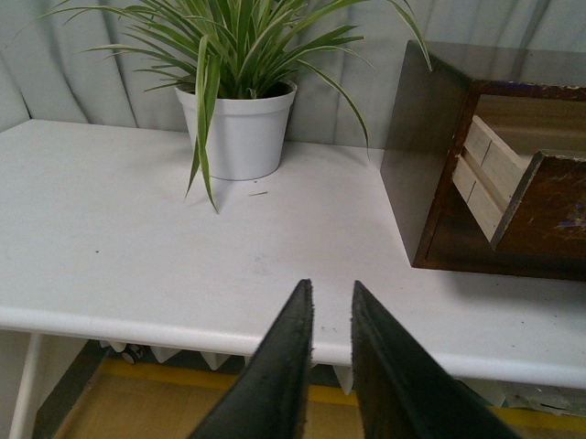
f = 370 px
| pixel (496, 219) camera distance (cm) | 26.9 |
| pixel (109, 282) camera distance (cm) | 37.8 |
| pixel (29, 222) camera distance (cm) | 45.2 |
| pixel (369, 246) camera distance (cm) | 45.4 |
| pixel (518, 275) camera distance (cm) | 41.6 |
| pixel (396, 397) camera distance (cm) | 6.5 |
